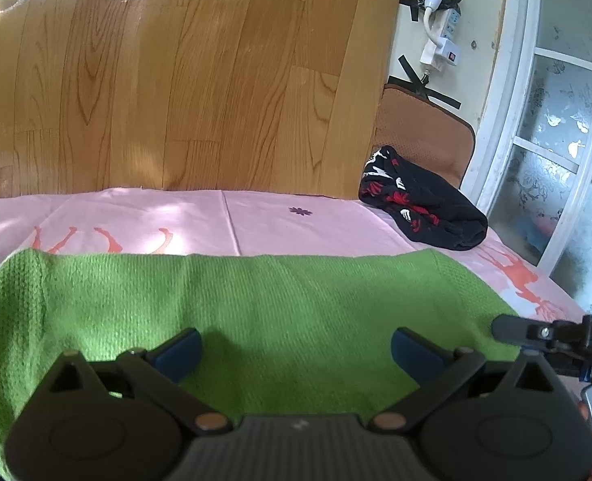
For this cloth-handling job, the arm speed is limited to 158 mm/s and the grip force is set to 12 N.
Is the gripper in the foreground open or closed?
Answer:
The gripper is open.
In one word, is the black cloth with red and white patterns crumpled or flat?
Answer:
Crumpled
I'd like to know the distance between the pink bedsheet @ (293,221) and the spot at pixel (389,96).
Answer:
~32.4 cm.
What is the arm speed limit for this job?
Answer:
The arm speed limit for this job is 158 mm/s.
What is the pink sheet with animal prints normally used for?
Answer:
It is normally used to cover a bed or mattress.
